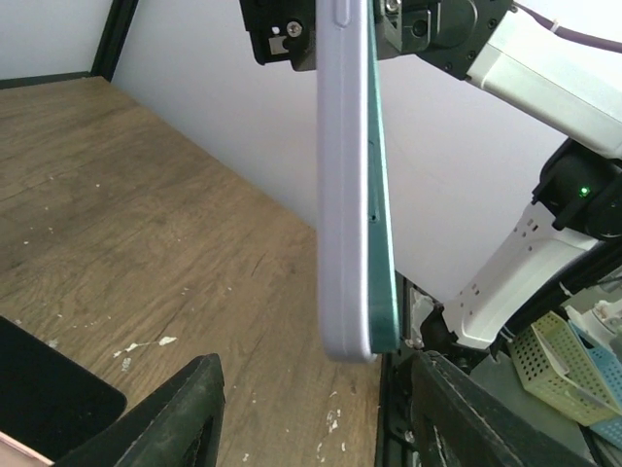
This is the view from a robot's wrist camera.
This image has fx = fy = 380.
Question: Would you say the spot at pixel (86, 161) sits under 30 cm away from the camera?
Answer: no

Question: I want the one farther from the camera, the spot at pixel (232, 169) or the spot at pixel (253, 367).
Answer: That would be the spot at pixel (232, 169).

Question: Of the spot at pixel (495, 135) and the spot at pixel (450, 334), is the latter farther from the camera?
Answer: no

